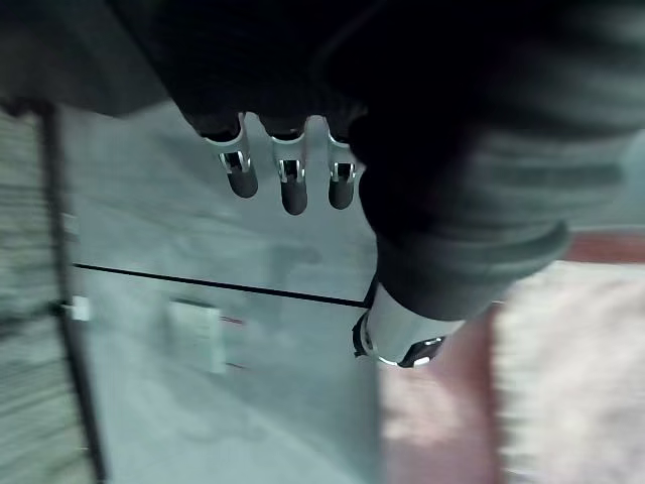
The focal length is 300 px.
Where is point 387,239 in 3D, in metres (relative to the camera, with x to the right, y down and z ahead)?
(0.014, -0.003, 0.074)

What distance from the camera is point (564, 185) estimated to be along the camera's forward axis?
0.049 meters

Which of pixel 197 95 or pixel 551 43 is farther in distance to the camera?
pixel 197 95

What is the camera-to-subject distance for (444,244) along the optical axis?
65mm

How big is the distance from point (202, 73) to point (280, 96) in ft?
0.060

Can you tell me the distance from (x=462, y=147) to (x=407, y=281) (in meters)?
0.039

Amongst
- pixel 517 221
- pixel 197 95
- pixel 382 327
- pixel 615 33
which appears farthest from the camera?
pixel 382 327

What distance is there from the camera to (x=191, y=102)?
8.0cm

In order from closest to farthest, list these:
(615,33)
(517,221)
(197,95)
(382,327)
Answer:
1. (615,33)
2. (517,221)
3. (197,95)
4. (382,327)

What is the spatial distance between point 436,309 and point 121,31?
34.8cm

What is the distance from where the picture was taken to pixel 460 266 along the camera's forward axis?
0.223 ft

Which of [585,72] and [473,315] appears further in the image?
[473,315]

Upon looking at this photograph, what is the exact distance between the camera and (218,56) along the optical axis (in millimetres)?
67

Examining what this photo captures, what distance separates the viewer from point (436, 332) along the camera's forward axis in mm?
98

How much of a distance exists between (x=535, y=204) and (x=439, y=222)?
1.6 cm

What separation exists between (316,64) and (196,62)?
28 millimetres

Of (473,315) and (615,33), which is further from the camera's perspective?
(473,315)

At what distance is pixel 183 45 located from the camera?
6.5cm

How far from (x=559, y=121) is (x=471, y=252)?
0.029m

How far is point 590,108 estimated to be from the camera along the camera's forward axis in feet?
0.128

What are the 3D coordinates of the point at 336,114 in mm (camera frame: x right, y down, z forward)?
(1, -33, 73)

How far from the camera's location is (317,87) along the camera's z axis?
0.225ft

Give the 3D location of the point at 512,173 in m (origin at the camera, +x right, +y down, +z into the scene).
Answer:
(0.029, -0.013, 0.050)
